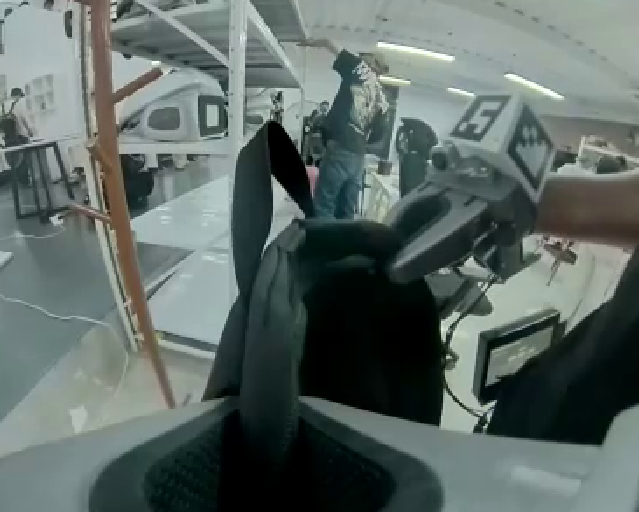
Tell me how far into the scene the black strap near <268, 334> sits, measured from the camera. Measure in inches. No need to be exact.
4 in

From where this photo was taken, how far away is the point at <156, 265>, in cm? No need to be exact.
140 cm

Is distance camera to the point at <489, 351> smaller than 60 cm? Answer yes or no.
yes

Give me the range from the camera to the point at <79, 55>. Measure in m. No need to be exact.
0.52 m

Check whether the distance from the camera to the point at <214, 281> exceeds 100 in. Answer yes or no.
no

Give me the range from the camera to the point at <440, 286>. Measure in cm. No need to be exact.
120 cm

